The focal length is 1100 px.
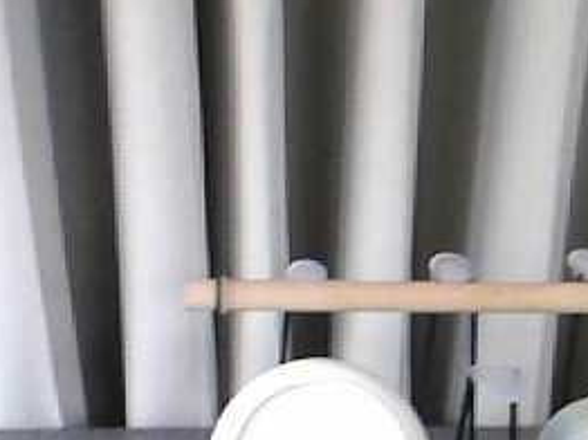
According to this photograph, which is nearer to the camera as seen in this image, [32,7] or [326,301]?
[326,301]

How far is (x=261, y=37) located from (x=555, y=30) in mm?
150

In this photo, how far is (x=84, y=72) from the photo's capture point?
1.978 feet

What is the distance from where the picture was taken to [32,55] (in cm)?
56.7

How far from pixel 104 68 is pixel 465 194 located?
0.694 ft

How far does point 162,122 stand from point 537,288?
216mm

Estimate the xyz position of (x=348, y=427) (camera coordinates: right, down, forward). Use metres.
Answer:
(0.021, 0.079, 0.416)

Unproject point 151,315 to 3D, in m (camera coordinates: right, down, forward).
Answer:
(-0.081, 0.055, 0.633)

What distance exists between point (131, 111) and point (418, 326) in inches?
8.54

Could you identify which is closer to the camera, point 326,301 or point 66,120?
point 326,301

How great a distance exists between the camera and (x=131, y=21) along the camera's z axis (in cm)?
55.1

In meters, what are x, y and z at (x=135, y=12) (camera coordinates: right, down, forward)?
(-0.078, -0.102, 0.548)

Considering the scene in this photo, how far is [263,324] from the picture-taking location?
24.88 inches

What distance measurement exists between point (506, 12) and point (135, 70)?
192 mm

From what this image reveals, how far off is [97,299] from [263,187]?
13.8 centimetres

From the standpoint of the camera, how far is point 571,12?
1.797ft

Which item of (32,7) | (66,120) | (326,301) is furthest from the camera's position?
(66,120)

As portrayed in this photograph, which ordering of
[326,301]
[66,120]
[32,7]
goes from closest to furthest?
[326,301]
[32,7]
[66,120]

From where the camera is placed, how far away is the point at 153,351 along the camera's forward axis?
646 mm

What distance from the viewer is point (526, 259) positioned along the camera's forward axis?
61.9 centimetres

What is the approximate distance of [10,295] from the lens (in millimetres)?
624

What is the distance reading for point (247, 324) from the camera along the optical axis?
63.7 cm
